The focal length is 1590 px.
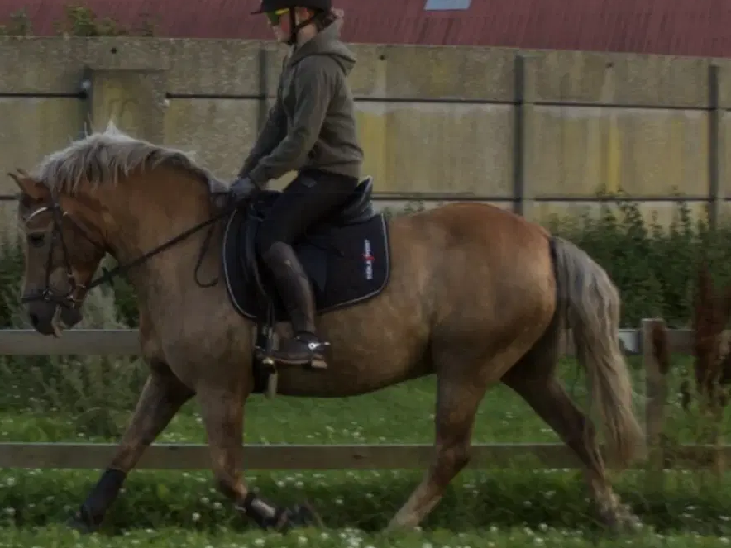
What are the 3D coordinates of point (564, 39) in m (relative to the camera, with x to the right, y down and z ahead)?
(3.25, -3.84, 26.02)

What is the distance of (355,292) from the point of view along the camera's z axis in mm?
7402

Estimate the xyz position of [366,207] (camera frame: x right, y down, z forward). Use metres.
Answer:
(0.01, -0.32, 7.60)

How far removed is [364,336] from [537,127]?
7.02 metres

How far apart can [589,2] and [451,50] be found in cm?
1365

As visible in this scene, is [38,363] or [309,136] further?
[38,363]

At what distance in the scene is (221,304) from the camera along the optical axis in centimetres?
732

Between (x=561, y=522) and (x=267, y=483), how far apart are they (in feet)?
5.11

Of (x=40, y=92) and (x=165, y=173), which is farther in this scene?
(x=40, y=92)

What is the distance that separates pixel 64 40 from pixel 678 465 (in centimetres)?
676

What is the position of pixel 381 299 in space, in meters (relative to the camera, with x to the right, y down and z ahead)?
(0.08, 0.12, 7.43)

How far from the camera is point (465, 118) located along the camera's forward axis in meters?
13.8

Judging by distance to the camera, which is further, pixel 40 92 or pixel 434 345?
pixel 40 92

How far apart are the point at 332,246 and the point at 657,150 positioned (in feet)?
26.4

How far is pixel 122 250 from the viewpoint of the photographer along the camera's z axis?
24.8 ft

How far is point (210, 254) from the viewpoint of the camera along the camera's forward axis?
746 centimetres

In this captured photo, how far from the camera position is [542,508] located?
805cm

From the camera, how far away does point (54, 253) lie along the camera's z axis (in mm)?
7399

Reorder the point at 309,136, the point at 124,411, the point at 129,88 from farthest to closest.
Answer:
the point at 129,88
the point at 124,411
the point at 309,136

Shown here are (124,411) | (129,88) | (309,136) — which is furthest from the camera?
(129,88)

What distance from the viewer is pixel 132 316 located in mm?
12436

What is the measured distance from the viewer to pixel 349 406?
11.8 m

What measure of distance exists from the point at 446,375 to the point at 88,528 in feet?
5.98
